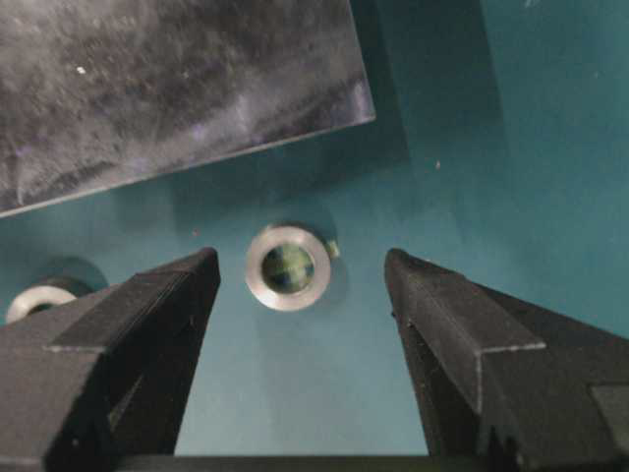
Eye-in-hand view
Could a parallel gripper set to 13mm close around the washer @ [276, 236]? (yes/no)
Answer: No
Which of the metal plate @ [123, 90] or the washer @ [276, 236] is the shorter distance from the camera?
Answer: metal plate
